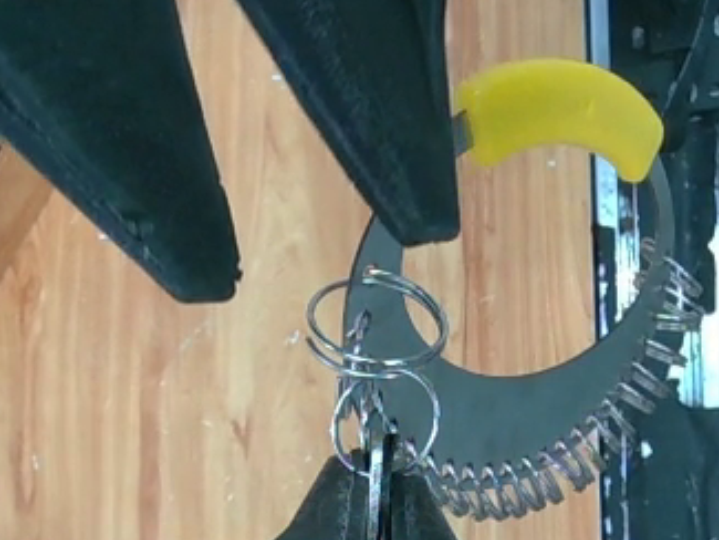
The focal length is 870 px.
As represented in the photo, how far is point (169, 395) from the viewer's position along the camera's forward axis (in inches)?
20.62

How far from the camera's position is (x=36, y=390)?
559mm

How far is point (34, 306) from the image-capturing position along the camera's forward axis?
0.572 meters

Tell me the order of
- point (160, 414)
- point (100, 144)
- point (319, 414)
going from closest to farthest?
point (100, 144)
point (319, 414)
point (160, 414)

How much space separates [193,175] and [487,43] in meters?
0.394

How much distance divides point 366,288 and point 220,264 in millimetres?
28

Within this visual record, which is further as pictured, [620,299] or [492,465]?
[620,299]

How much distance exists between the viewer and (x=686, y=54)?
446mm

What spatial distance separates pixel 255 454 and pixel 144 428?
3.05 inches

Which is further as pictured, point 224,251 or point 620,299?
point 620,299

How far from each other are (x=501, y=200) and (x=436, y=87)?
0.372m

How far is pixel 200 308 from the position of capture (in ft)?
1.733

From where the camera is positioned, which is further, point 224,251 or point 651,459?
point 651,459

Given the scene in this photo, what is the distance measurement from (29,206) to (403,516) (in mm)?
518

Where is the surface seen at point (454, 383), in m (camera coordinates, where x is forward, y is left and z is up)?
(0.170, -0.019, -0.023)

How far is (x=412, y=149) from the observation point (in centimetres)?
10.6

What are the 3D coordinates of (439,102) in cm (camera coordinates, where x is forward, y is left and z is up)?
(11.0, -1.0, 2.0)

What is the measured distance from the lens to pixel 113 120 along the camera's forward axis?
0.396 feet

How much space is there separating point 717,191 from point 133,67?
0.375m

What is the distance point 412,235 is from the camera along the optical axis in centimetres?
11.2

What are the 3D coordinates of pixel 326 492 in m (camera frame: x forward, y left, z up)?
(0.122, 0.005, -0.032)

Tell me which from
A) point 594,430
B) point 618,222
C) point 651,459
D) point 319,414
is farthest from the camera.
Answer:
point 319,414

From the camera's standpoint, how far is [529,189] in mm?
471
